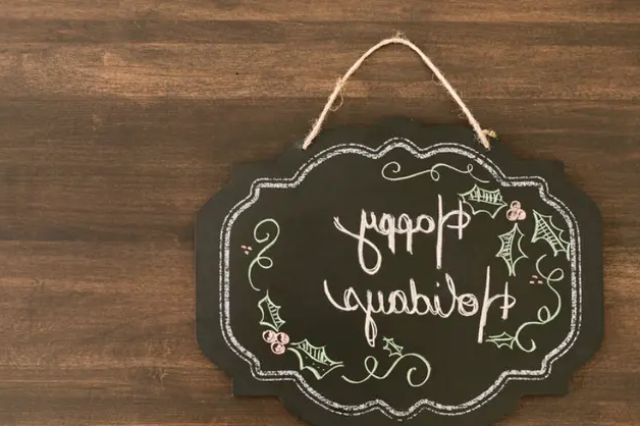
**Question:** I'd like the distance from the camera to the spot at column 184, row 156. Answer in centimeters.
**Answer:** 75.0 cm

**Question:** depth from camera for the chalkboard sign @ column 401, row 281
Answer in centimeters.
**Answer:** 73.6 cm

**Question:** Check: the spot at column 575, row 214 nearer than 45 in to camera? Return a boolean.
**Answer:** True

